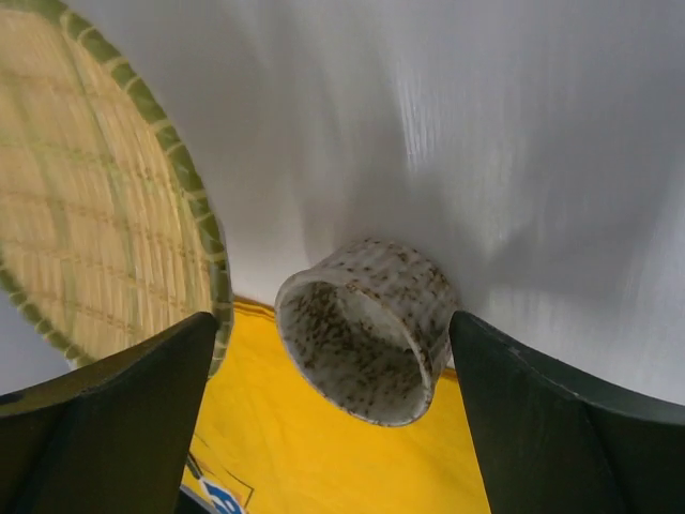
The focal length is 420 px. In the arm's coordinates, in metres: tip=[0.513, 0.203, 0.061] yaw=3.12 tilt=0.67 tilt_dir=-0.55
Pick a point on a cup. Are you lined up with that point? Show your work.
Cup: pixel (362, 318)
Going straight down, the gripper lands at: (387, 267)
Gap right in the image: about -0.005 m
Gap up in the image: about -0.024 m
Image right, in the arm's axes = (cos(yaw), sin(yaw)) = (cos(3.12), sin(3.12)) = (-1.000, 0.022)
Image up, in the arm's axes = (-sin(yaw), cos(yaw)) = (-0.022, -1.000)
Move = gap right * image right + gap up * image up = -0.005 * (-1.000, 0.022) + (-0.024) * (-0.022, -1.000) = (0.006, 0.024) m
New position = tip + move = (0.513, 0.203) + (0.006, 0.024) = (0.519, 0.227) m
Length of the move = sqrt(0.006^2 + 0.024^2) = 0.025 m
Lined up (within 0.02 m)? 0.025 >= 0.02, so no
